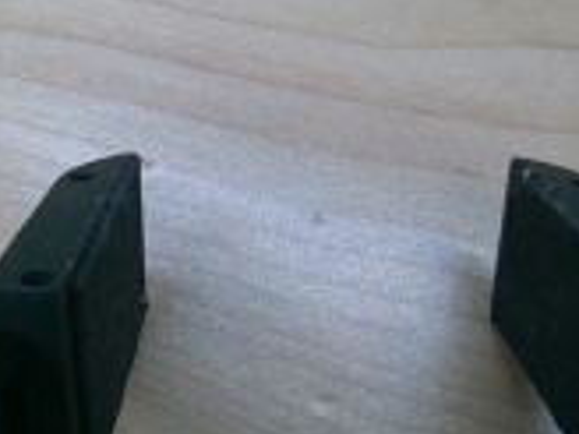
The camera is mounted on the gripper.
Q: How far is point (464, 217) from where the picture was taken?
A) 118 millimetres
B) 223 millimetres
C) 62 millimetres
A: A) 118 millimetres
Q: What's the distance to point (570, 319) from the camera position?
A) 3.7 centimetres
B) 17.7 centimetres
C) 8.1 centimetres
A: C) 8.1 centimetres
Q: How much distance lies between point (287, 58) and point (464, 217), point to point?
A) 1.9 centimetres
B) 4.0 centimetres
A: B) 4.0 centimetres
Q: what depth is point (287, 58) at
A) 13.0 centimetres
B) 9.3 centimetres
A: A) 13.0 centimetres
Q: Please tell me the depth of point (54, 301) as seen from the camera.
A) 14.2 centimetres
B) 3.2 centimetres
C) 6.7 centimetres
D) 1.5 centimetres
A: C) 6.7 centimetres
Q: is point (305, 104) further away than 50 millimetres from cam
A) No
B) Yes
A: B) Yes
